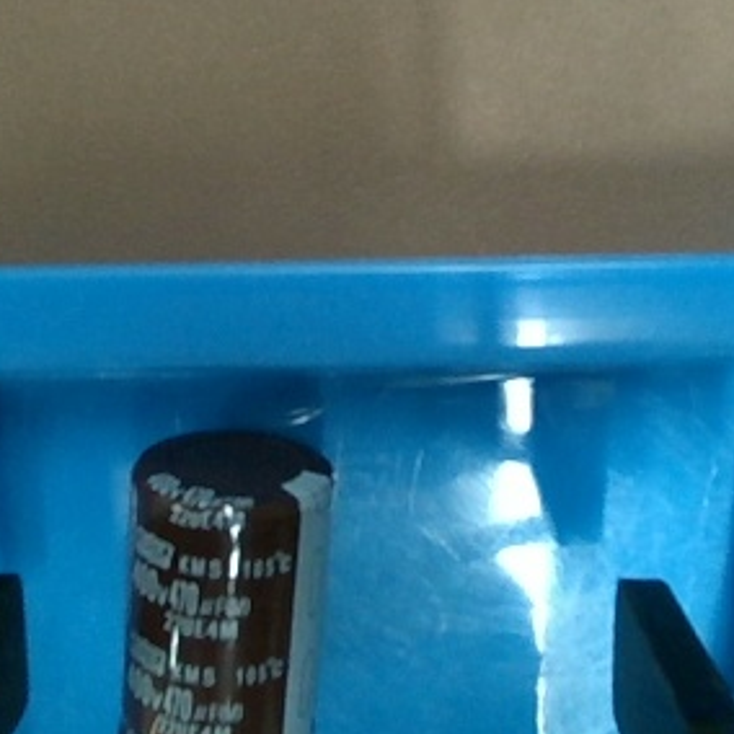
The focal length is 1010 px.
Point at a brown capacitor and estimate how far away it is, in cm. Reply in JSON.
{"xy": [228, 502], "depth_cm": 13.4}
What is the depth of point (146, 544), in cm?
13.8
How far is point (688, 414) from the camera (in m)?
0.162
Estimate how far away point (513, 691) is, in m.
0.171
